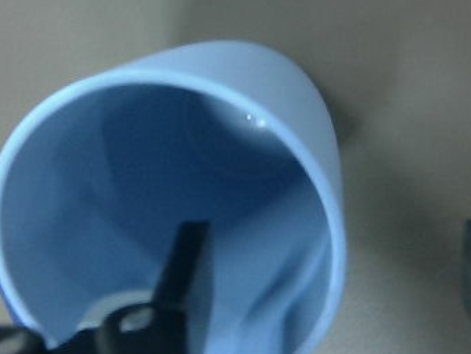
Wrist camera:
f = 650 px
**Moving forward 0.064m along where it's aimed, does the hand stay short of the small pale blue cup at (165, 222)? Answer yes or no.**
no

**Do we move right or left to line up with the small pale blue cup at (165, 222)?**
left

